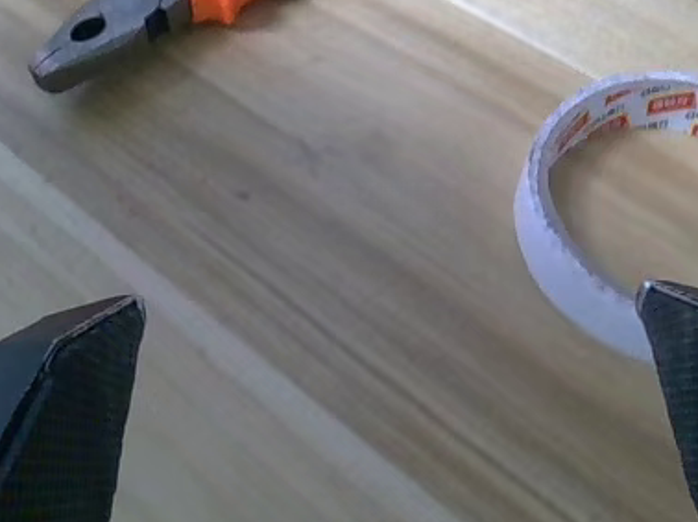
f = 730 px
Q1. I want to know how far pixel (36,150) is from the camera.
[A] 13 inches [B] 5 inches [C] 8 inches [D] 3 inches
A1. C

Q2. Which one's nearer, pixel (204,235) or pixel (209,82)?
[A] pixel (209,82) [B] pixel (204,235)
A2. B

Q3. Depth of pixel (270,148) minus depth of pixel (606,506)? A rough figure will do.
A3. 2 inches.

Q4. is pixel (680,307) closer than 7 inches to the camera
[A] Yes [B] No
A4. A

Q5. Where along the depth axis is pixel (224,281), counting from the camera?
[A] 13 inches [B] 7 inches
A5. B

